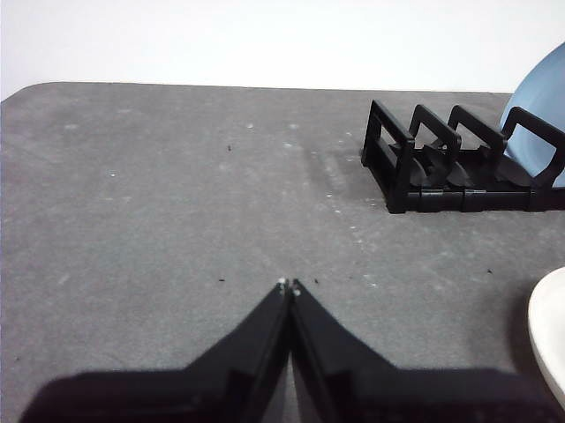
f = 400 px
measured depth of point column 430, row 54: 76.3 cm
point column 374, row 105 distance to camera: 46.2 cm
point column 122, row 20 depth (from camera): 65.9 cm
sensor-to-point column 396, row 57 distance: 75.7 cm
